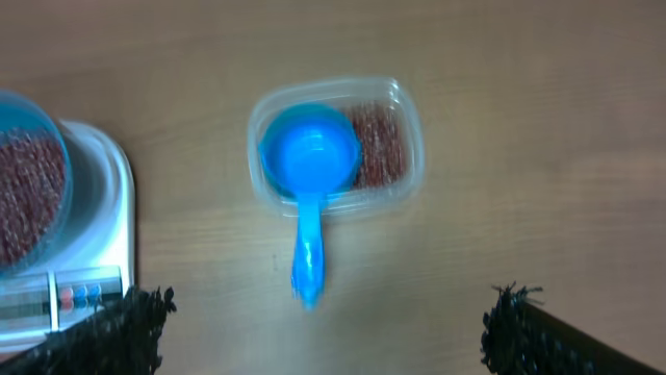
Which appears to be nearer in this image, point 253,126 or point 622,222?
point 253,126

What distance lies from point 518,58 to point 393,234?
26.1 cm

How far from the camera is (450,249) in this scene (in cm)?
36.1

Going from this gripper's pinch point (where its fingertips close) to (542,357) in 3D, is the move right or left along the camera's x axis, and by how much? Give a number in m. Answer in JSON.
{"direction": "right", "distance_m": 0.048}

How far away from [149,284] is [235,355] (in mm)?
119

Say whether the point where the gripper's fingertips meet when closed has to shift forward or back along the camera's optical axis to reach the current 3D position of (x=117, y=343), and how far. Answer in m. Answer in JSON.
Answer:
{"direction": "back", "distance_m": 0.021}

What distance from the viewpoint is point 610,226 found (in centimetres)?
36.3

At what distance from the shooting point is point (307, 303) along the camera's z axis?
35.4 centimetres

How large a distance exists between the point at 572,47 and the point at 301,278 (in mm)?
418

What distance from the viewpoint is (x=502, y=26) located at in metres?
0.41

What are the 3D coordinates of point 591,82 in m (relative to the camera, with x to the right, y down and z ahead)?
(0.308, -0.121, 0.394)

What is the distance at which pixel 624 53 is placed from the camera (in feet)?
1.31

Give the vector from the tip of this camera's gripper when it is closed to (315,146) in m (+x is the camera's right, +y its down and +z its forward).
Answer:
(-0.015, -0.076, 0.255)

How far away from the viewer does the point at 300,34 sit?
41.2 cm

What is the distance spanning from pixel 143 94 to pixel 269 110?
0.617 feet

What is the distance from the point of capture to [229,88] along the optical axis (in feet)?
1.31

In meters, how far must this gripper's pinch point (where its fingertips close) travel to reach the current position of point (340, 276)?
0.27

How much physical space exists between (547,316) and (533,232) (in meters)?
0.33

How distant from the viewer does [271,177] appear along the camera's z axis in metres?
0.31

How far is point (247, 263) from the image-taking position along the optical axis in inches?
14.28

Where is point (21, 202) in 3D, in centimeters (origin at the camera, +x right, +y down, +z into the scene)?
(-30.1, 1.6, 32.6)

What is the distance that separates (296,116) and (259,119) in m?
0.04

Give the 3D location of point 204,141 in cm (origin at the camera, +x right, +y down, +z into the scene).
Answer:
(-14.5, -5.2, 38.9)

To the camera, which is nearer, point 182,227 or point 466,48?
point 182,227

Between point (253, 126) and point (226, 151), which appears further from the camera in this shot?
point (226, 151)

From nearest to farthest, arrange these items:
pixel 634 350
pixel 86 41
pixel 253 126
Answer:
pixel 253 126, pixel 634 350, pixel 86 41

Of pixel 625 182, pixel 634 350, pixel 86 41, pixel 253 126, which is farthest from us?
pixel 86 41
